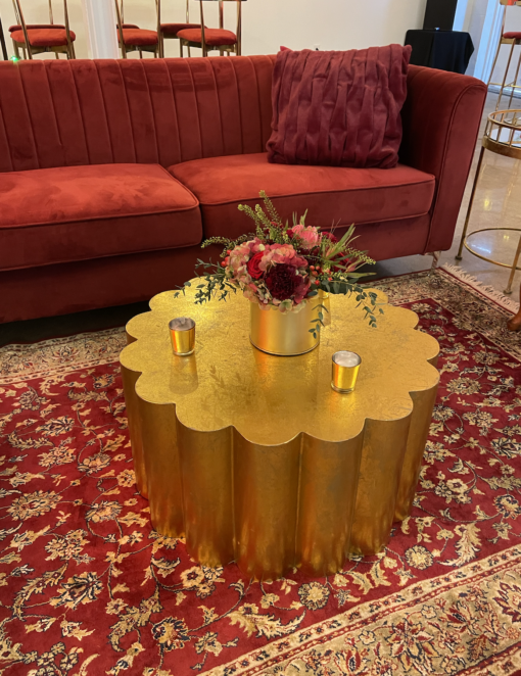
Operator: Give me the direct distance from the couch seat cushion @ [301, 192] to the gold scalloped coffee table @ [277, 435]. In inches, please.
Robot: roughly 41.2 in
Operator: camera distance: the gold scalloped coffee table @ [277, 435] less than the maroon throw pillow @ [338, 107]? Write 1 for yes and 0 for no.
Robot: 1
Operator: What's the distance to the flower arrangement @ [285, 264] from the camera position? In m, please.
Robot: roughly 1.414 m
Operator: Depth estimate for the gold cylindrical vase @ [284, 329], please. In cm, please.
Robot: roughly 152.6 cm
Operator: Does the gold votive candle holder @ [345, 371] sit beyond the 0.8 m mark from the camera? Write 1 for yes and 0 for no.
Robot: 1
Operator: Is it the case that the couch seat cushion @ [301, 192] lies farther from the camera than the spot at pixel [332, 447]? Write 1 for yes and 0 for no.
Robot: 1
